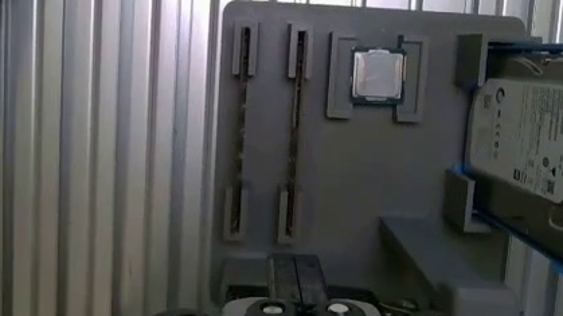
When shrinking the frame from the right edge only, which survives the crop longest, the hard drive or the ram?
the ram

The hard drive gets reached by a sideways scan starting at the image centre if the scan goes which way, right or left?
right

